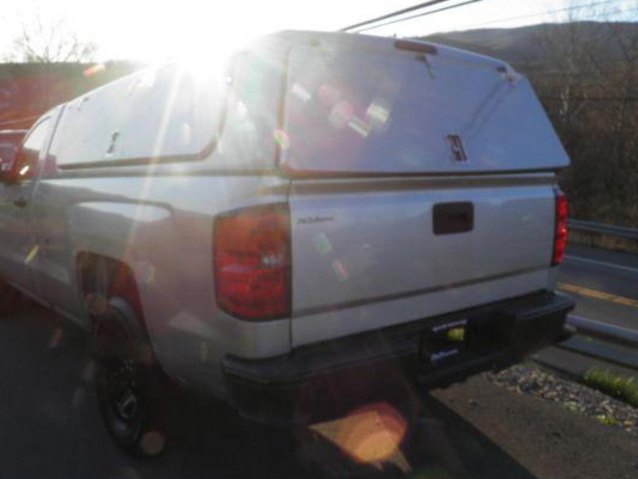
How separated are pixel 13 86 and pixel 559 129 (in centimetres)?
4403

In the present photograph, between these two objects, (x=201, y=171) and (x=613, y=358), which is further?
(x=613, y=358)

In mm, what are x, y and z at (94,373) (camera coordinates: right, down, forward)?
(-1357, 811, 3819)

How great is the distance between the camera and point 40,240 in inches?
187

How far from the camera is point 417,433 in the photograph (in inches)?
151

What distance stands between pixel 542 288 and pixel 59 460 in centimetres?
296

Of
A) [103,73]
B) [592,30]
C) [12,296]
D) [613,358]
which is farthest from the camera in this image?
[103,73]

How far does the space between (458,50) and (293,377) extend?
2.14 m

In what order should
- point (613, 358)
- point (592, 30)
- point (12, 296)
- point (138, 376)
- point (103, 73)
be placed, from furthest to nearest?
point (103, 73), point (592, 30), point (12, 296), point (613, 358), point (138, 376)

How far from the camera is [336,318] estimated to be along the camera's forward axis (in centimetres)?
280

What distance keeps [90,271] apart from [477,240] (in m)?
2.39

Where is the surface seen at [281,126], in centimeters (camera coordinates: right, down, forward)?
(-16, -47, 265)

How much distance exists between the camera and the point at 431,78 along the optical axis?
10.7ft

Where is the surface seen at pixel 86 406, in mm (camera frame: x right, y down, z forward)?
(-1577, 1134, 4286)

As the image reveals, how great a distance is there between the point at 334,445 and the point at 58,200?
2460 millimetres

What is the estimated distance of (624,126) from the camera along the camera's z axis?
3329 cm

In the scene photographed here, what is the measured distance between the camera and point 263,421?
264cm

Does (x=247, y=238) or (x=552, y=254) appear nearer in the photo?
(x=247, y=238)

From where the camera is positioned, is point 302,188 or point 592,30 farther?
point 592,30

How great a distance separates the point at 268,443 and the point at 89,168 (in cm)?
204

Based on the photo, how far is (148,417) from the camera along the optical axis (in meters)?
3.38

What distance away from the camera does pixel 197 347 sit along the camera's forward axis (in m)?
2.85

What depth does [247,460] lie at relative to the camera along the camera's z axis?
352 cm
